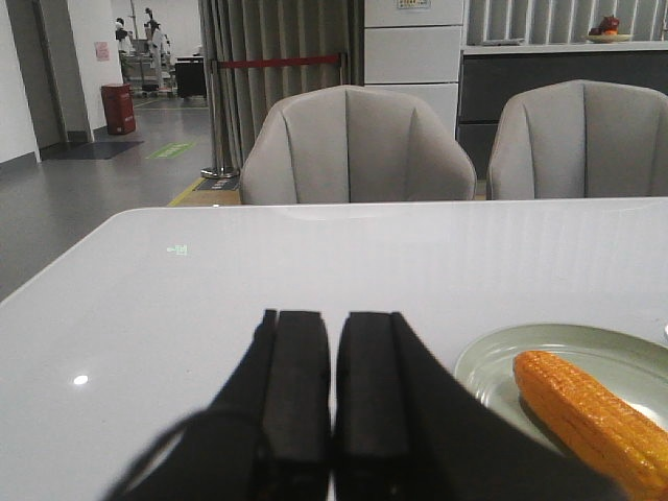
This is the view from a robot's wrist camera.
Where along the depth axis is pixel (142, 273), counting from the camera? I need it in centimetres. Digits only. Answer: 65.0
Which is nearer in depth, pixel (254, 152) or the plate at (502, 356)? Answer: plate at (502, 356)
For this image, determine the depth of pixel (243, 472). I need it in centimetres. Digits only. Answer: 6.2
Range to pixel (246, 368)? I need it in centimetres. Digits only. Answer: 8.9
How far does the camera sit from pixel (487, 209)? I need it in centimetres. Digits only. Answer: 85.1
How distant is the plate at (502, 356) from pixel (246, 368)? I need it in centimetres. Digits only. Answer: 38.5
